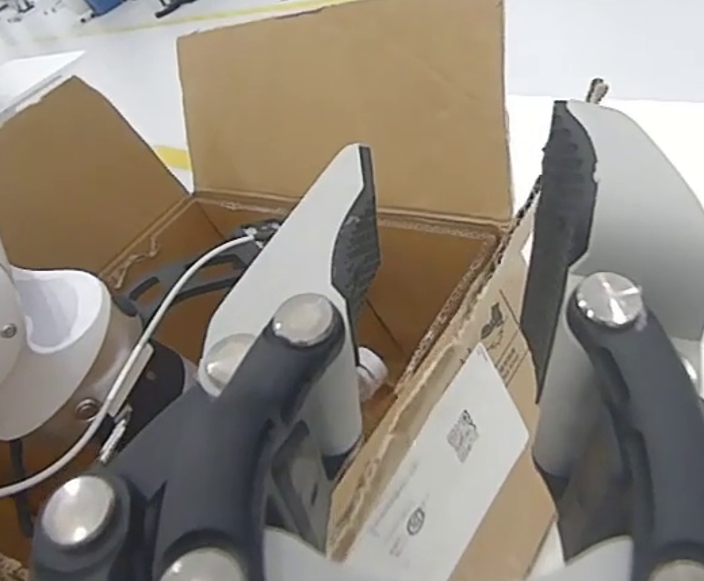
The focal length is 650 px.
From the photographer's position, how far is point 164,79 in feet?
12.50

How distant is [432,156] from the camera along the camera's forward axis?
0.32m

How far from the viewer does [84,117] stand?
0.45 m

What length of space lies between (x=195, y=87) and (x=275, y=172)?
0.370 feet

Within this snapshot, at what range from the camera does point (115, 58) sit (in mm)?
4768

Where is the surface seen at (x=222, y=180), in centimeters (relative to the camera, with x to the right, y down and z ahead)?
(-9.8, -7.9, 49.2)

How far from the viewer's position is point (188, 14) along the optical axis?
4783 millimetres

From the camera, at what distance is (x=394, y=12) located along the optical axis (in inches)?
12.53

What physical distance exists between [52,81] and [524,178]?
184.0cm

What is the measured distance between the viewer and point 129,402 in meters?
0.35

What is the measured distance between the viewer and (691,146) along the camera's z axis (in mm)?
509

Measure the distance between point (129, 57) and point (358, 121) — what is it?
4.76 metres

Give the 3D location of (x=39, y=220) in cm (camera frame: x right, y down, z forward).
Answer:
(-19.8, -4.6, 44.4)

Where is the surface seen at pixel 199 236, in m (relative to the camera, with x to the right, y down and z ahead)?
(-0.111, -0.039, 0.493)

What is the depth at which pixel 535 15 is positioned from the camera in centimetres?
222.5
